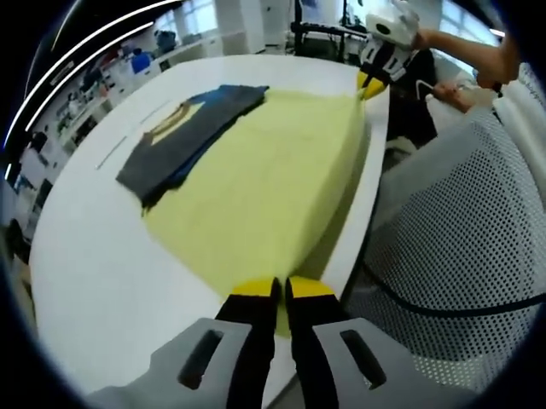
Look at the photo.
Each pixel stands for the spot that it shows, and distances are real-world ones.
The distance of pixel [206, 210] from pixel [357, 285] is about 0.18m.
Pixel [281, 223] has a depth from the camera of 0.19m.
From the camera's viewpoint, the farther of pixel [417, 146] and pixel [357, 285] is pixel [417, 146].
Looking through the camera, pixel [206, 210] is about 0.20m away.
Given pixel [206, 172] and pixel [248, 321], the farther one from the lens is pixel [206, 172].
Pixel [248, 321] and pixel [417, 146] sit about 1.21m from each other.
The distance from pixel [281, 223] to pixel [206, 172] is 0.13m.
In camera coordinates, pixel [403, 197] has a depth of 0.17m.
